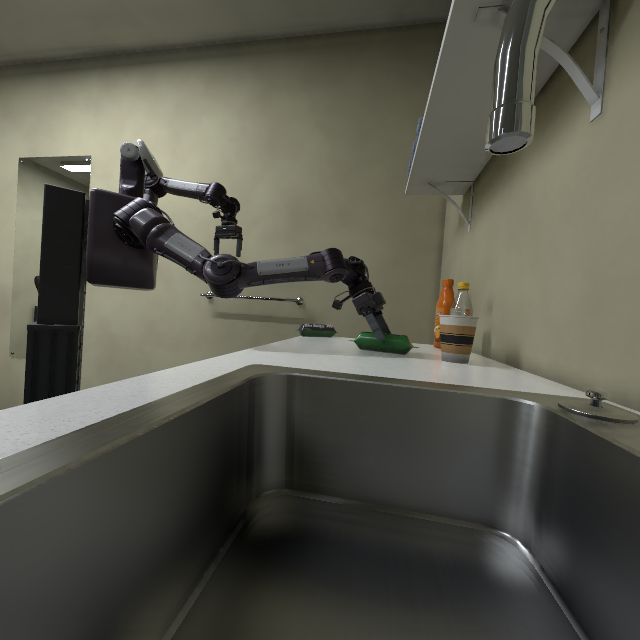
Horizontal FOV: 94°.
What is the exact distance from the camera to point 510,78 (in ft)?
0.57

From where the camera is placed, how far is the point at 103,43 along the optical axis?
1.86 meters

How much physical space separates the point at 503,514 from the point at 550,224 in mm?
540

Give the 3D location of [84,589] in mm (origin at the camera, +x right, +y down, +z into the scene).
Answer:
(-135, 155, 171)

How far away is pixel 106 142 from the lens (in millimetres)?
1955

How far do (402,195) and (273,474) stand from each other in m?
1.58

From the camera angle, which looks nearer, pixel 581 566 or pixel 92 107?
pixel 581 566

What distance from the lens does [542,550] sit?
33.1 centimetres

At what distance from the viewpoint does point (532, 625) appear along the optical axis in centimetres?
26.6

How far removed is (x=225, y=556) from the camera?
1.037ft

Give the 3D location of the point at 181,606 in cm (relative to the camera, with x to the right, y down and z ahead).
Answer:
(-11.9, 24.7, 25.6)

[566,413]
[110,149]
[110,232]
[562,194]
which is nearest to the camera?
[566,413]

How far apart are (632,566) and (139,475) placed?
1.231 feet

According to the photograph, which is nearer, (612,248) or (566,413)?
(566,413)

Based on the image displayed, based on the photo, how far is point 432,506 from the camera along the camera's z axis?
402 mm

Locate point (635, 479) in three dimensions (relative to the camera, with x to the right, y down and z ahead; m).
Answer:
(0.249, 0.126, 0.235)

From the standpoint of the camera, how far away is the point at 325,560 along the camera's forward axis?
0.32 metres

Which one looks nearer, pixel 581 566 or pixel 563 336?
pixel 581 566

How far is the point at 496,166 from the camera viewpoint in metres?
0.91

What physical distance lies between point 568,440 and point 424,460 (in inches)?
6.49

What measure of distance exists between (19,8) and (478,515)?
304.1 centimetres

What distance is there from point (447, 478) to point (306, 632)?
24.4cm

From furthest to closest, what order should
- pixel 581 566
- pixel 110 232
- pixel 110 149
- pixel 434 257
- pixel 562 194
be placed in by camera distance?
pixel 110 149, pixel 434 257, pixel 110 232, pixel 562 194, pixel 581 566
